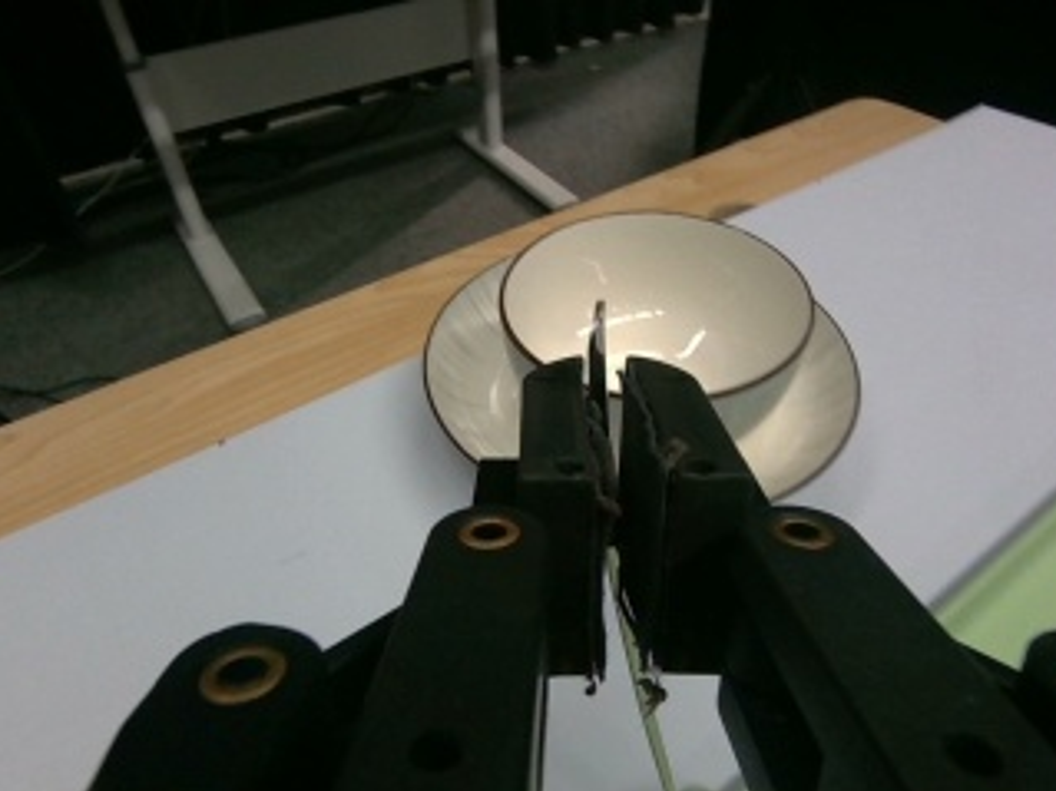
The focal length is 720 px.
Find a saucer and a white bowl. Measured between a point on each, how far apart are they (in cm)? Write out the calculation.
Saucer: pixel (471, 375), depth ≈ 31.9 cm
White bowl: pixel (653, 302), depth ≈ 31.2 cm
Offset in the image plane ≈ 8.5 cm
Depth offset = 31.9 − 31.2 = 0.7 cm
Distance = √(offset in the image plane² + depth offset²) = √(8.5² + 0.7²) = 8.5 cm
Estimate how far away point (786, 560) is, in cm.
6.8
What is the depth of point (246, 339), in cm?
39.7
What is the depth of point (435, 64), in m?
1.668
